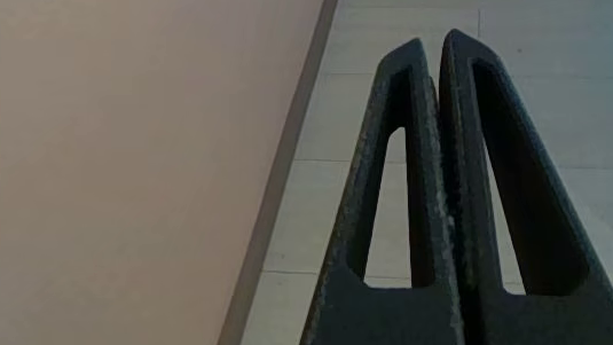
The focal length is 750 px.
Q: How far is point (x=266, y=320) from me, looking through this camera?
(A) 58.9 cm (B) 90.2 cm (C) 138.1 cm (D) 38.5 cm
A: B
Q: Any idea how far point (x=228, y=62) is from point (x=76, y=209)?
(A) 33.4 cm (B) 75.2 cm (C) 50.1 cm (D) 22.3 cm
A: A
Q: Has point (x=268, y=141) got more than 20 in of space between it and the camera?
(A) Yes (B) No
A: A
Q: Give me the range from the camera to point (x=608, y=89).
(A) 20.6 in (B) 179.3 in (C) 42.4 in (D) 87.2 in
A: C
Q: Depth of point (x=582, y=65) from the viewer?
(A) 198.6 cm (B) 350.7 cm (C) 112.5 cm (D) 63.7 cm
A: C
